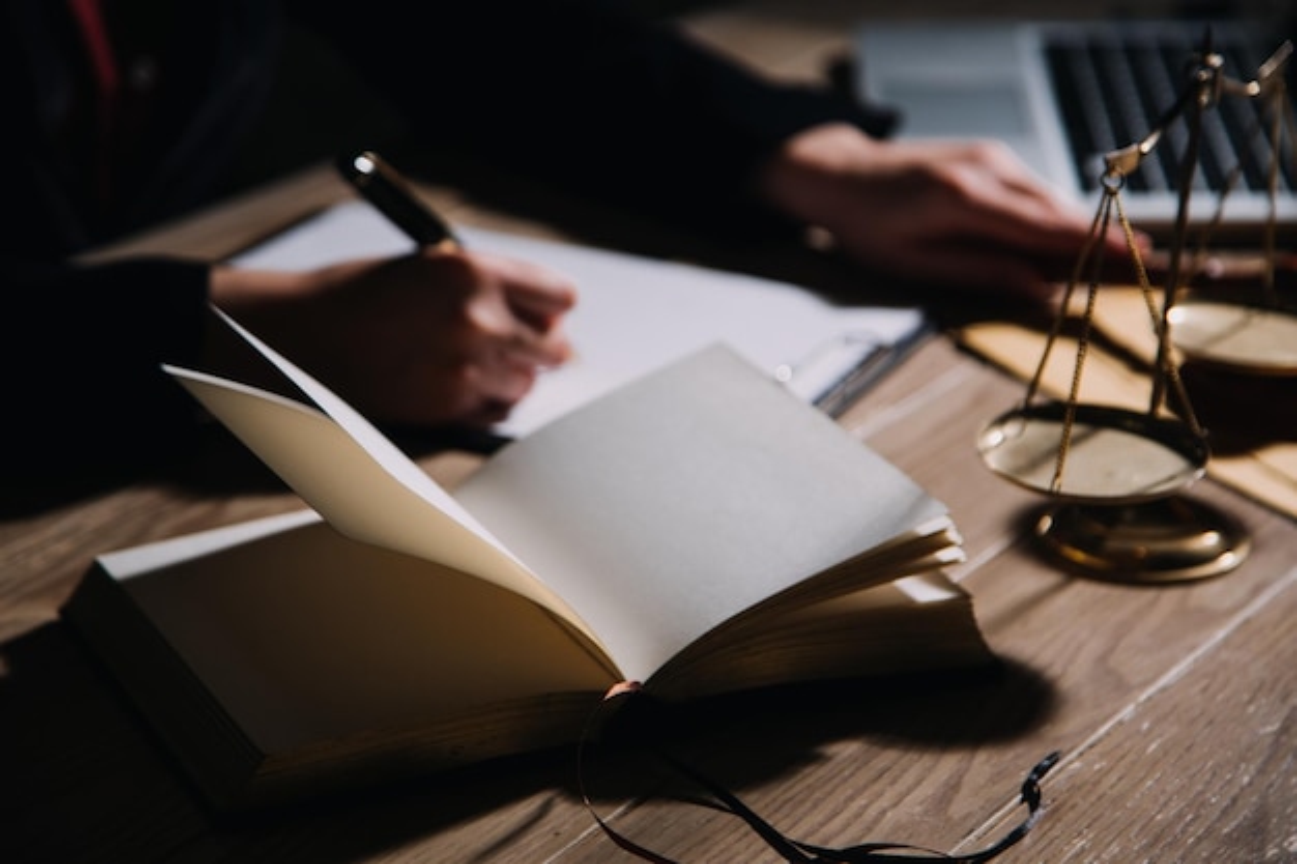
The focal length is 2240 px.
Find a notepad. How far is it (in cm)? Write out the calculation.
Location: (645, 313)
Endpoints: (247, 251), (900, 357)
Apparent size = √((900 - 247)² + (357 - 251)²) = 662 px
Physical size ≈ 26.6 cm
Depth = focal length × physical size / apparent size = 2240 × 26.6 / 662 = 90.0 cm
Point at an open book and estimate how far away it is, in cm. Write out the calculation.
Location: (519, 581)
Endpoints: (90, 643), (947, 519)
Apparent size = √((947 - 90)² + (643 - 519)²) = 866 px
Physical size ≈ 27.2 cm
Depth = focal length × physical size / apparent size = 2240 × 27.2 / 866 = 70.4 cm
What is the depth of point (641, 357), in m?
0.870
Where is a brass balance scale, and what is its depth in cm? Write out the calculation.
Location: (1161, 440)
Endpoints: (1094, 577), (1285, 42)
Apparent size = √((1285 - 1094)² + (577 - 42)²) = 568 px
Physical size ≈ 19.2 cm
Depth = focal length × physical size / apparent size = 2240 × 19.2 / 568 = 75.7 cm
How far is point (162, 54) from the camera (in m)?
1.138
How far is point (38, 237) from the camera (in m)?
1.068
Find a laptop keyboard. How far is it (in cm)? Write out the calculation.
Location: (1144, 92)
Endpoints: (1047, 59), (1291, 164)
Apparent size = √((1291 - 1047)² + (164 - 59)²) = 266 px
Physical size ≈ 12.9 cm
Depth = focal length × physical size / apparent size = 2240 × 12.9 / 266 = 108.6 cm
